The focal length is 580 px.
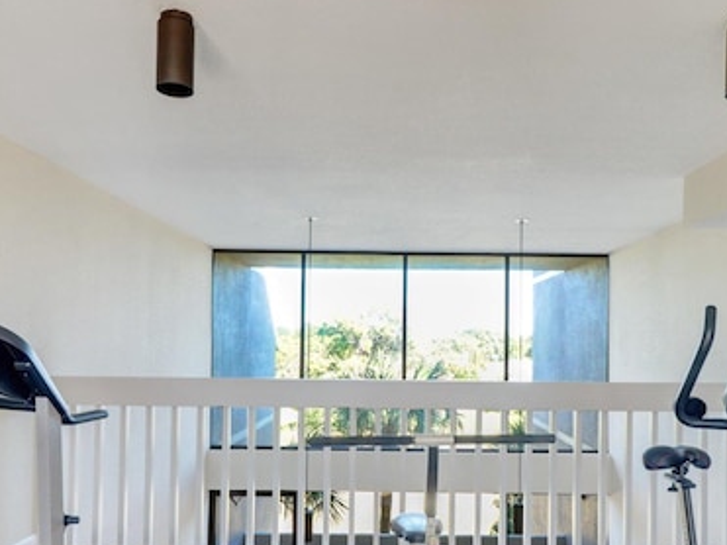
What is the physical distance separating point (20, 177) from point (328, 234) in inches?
117

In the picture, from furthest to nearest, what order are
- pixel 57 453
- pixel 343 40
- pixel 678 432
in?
pixel 678 432
pixel 343 40
pixel 57 453

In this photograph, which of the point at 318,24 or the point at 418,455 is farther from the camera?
the point at 418,455

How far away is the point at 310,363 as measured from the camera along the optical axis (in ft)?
23.5

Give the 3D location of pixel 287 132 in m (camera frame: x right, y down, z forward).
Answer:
(-0.38, -0.69, 3.05)

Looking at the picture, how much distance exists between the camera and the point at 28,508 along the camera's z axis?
10.6ft

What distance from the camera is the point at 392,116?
111 inches

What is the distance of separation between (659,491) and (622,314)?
89.7 inches

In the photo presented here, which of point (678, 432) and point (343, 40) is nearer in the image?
point (343, 40)

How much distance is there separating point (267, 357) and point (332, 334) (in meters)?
0.86

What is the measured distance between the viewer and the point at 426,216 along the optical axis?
196 inches

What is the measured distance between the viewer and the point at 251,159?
139 inches

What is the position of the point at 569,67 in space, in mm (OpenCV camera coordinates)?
(787, -767, 2256)

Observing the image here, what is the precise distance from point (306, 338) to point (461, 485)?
266 centimetres

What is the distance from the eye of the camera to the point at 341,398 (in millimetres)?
3200

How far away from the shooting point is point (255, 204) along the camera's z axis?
186 inches

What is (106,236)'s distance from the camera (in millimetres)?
4386

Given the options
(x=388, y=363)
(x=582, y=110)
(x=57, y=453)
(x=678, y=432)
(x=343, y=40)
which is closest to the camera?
(x=57, y=453)

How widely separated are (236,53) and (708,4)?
1581 millimetres

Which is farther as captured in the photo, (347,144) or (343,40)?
(347,144)

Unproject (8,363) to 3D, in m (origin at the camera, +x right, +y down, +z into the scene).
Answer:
(-0.99, 0.26, 1.65)

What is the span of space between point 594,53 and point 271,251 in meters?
5.45

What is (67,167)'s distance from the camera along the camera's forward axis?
12.4ft
